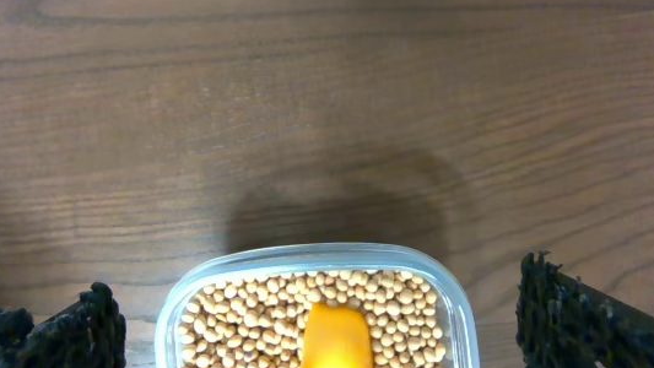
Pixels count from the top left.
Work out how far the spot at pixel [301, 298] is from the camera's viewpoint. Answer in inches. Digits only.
8.5
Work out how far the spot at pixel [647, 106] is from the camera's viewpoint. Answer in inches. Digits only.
10.3
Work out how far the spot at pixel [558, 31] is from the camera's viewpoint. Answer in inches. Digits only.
10.2
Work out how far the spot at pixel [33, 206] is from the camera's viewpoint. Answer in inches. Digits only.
10.6
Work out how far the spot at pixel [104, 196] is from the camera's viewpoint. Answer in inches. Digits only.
10.6
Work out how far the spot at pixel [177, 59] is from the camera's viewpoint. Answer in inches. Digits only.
10.3
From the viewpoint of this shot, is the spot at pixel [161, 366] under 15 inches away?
Yes
